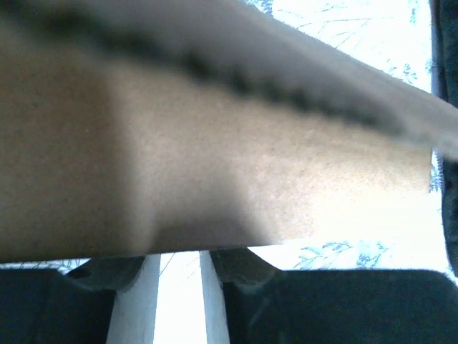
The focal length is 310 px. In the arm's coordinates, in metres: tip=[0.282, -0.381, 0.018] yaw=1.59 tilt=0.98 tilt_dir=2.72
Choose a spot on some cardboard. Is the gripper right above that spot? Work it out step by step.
Cardboard: at (65, 152)
Spot straight below the gripper: (181, 214)
Offset right in the picture ≈ -0.065 m
Offset up in the picture ≈ 0.025 m
Picture right, in the arm's axes = (cos(yaw), sin(yaw)) = (cos(1.59), sin(1.59)) = (-0.019, 1.000)
Picture up, in the arm's axes = (-sin(yaw), cos(yaw)) = (-1.000, -0.019)
Move = offset right * picture right + offset up * picture up = -0.065 * (-0.019, 1.000) + 0.025 * (-1.000, -0.019) = (-0.024, -0.065) m
Goal = tip + move = (0.282, -0.381) + (-0.024, -0.065) = (0.258, -0.446) m
Distance to move = sqrt((-0.024)^2 + (-0.065)^2) = 0.069 m
Lined up (within 0.02 m)? 0.069 >= 0.02, so no
